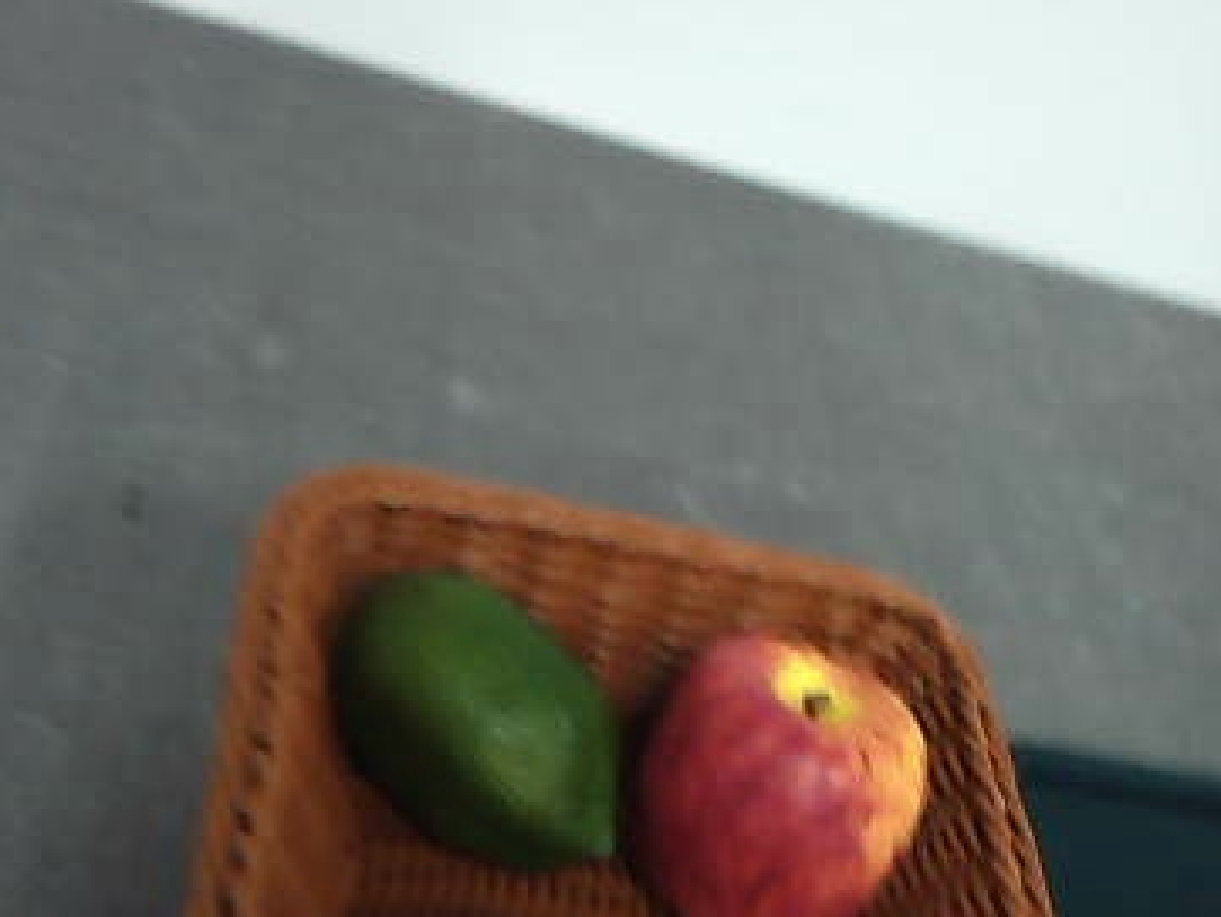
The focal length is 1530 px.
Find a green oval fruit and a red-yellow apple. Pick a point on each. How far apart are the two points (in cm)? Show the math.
Green oval fruit: pixel (475, 722), depth: about 35.5 cm
Red-yellow apple: pixel (782, 766), depth: about 35.4 cm
Offset across the image: about 7.2 cm
Depth offset = 35.5 - 35.4 = 0.1 cm
Straight-line distance = sqrt(offset across the image^2 + depth offset^2) = sqrt(7.2^2 + 0.1^2) = 7.2 cm
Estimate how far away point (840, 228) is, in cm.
70.2
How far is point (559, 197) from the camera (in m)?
0.633
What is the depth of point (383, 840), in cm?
38.1
